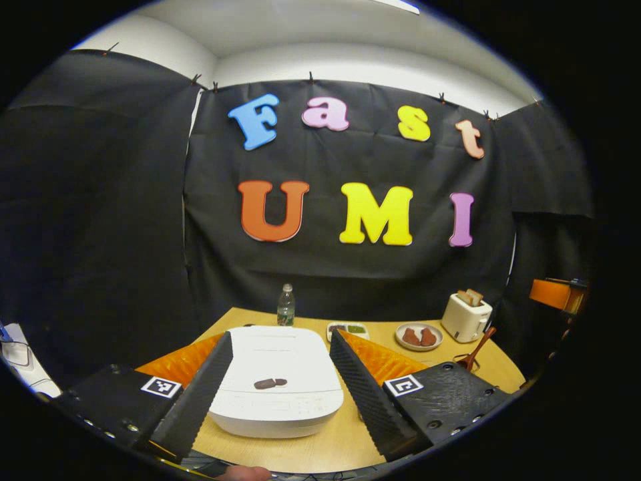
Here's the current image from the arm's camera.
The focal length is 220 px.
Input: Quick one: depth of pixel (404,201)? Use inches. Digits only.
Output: 34.6
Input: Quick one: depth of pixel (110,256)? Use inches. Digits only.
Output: 18.3
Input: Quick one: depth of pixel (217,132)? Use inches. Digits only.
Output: 33.5
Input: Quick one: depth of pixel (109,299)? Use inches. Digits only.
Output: 17.2
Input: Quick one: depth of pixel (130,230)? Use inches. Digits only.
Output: 21.8
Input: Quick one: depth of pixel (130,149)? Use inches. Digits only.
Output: 19.5
